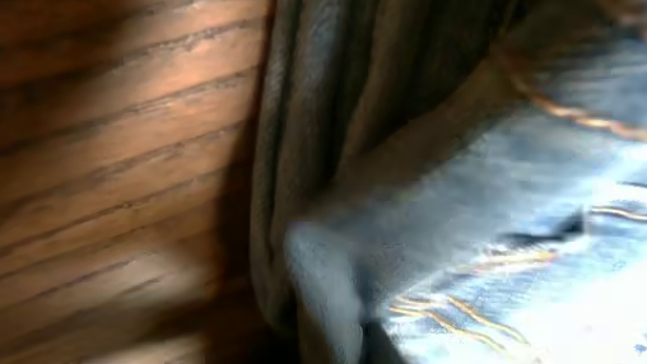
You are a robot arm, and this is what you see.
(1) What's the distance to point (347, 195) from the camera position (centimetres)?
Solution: About 7.3 cm
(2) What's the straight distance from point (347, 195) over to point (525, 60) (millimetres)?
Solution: About 37 mm
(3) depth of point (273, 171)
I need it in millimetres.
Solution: About 74 mm
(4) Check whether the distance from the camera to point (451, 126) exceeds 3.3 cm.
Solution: Yes
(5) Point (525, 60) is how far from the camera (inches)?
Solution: About 2.7 in
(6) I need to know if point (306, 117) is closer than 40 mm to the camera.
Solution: No
